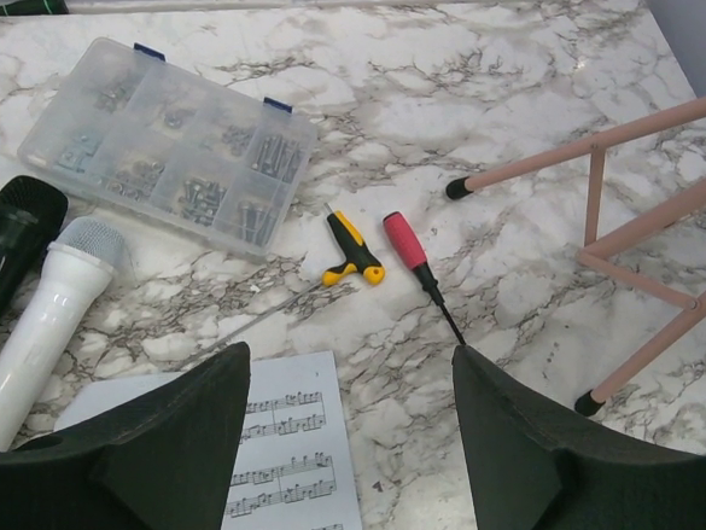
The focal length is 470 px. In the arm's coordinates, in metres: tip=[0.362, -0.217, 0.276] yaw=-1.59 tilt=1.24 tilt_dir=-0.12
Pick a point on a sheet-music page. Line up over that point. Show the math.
Sheet-music page: pixel (285, 484)
Where the gripper would land: (282, 425)
Gap right in the image ≈ 0.005 m
Gap up in the image ≈ -0.045 m
Image right, in the arm's axes = (cos(yaw), sin(yaw)) = (cos(-1.59), sin(-1.59)) = (-0.019, -1.000)
Image up, in the arm's axes = (-sin(yaw), cos(yaw)) = (1.000, -0.019)
Move = gap right × image right + gap up × image up = 0.005 × (-0.019, -1.000) + (-0.045) × (1.000, -0.019) = (-0.045, -0.004) m
New position = tip + move = (0.362, -0.217) + (-0.045, -0.004) = (0.317, -0.221) m
Length of the move = √((-0.045)² + (-0.004)²) = 0.045 m
Lined up before the move (within 0.02 m)? 0.045 ≥ 0.02, so no
